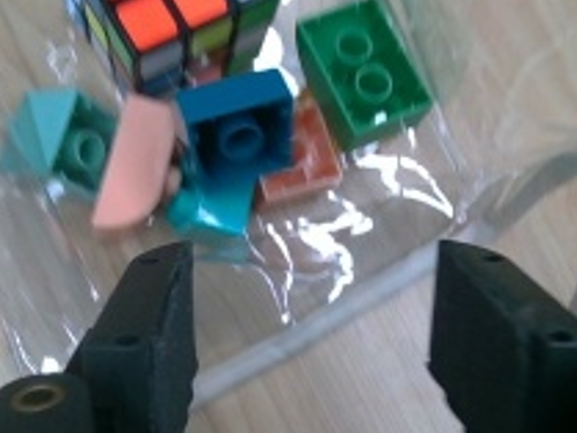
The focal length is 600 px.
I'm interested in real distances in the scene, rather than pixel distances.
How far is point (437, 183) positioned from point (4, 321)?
18.2 centimetres

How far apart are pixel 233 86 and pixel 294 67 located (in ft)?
0.223

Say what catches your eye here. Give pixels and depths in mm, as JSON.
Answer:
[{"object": "green brick", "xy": [363, 67], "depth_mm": 216}, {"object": "blue brick", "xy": [238, 128], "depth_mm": 199}]

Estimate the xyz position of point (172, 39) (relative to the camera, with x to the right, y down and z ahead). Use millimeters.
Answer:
(-36, -55, 187)

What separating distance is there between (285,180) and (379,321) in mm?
72

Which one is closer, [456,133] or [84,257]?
[84,257]

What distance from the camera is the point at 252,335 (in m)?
0.228

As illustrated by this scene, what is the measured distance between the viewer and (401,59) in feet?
0.717

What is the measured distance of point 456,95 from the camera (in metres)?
0.274

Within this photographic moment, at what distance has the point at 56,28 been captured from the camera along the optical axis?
0.769 feet

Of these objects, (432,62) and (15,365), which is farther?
(432,62)

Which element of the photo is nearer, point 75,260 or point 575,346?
point 575,346

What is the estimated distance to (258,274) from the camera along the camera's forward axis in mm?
234

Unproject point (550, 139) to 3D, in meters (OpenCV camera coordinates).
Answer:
(0.120, -0.035, 0.282)

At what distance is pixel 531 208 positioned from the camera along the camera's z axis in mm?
271

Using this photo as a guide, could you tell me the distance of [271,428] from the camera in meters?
0.224

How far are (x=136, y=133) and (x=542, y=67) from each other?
19.5cm

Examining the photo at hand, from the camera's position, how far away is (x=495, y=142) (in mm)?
274
